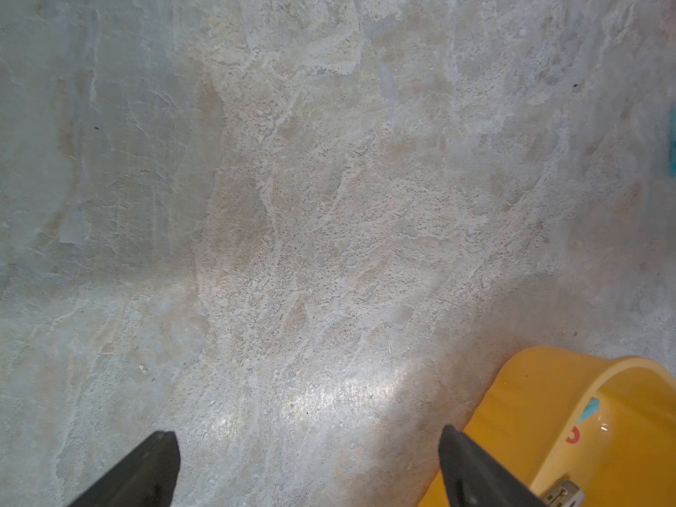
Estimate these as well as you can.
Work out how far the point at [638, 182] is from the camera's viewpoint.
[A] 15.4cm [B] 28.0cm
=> B
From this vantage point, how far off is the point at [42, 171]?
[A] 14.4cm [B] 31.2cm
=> A
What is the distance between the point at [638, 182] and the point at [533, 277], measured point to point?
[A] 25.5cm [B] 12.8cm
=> B
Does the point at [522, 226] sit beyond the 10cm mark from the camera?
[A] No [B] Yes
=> B
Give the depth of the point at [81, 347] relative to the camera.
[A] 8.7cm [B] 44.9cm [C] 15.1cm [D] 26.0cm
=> C
